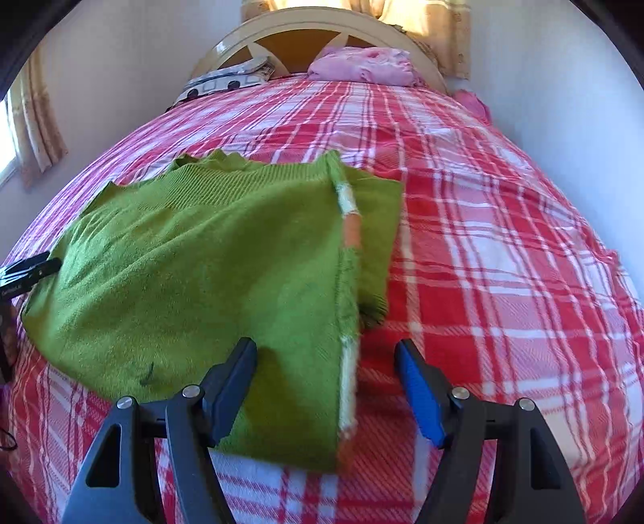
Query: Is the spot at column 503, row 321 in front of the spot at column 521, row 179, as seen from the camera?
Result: yes
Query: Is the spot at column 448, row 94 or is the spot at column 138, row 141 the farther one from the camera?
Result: The spot at column 448, row 94, by depth.
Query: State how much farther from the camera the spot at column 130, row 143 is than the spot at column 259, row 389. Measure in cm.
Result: By about 47 cm.
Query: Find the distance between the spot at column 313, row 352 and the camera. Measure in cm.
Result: Roughly 10 cm.
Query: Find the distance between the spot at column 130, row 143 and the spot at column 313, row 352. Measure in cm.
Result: They're about 95 cm apart.
